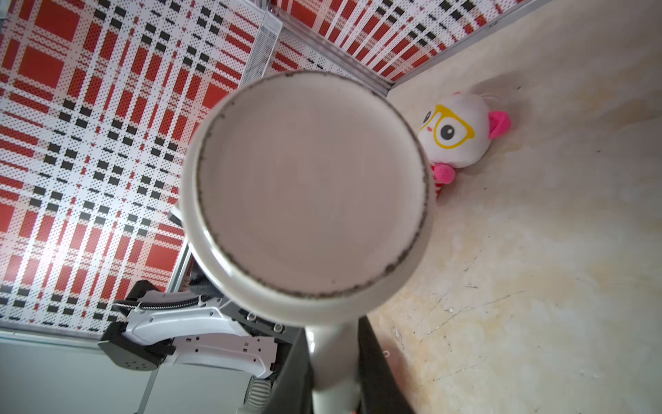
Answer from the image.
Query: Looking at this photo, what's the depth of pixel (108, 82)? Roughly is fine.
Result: roughly 60 centimeters
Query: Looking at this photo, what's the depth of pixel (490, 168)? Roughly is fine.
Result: roughly 35 centimeters
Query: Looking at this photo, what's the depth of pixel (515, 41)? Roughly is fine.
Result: roughly 39 centimeters
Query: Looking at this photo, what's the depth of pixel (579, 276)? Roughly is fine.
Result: roughly 23 centimeters
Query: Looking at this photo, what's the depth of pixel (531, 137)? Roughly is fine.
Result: roughly 31 centimeters
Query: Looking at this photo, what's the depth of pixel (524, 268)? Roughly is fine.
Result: roughly 27 centimeters
